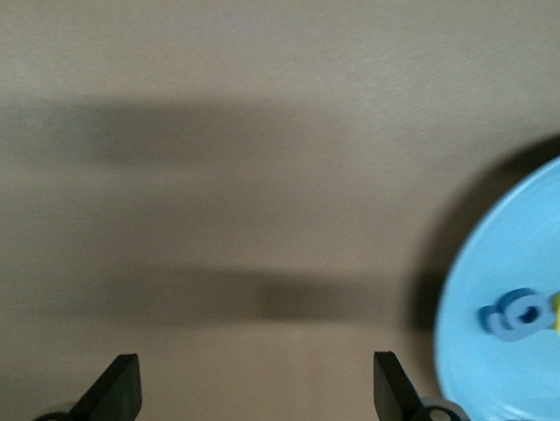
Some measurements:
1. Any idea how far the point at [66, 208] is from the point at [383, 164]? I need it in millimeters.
165 millimeters
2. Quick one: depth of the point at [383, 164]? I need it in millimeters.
200 millimeters
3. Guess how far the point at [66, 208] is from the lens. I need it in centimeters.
20.6 centimeters
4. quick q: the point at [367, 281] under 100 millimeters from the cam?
No
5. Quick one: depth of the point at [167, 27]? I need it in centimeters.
18.5 centimeters
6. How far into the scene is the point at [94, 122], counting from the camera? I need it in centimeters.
19.6 centimeters
